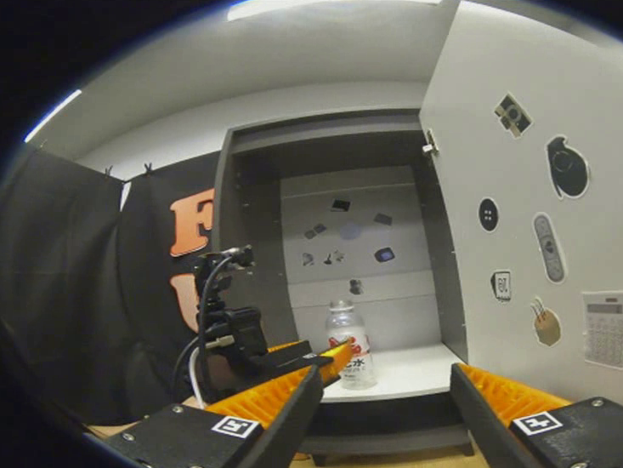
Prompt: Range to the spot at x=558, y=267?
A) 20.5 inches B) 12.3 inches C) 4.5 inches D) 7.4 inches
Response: C

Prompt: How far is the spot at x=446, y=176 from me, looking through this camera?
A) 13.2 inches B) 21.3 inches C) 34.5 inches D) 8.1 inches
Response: A

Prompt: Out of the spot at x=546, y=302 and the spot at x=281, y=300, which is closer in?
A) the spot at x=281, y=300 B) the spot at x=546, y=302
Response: B

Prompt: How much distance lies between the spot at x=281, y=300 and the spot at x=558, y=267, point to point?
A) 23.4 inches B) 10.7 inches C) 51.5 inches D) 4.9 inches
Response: A

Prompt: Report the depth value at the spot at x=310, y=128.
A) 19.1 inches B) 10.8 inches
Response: A

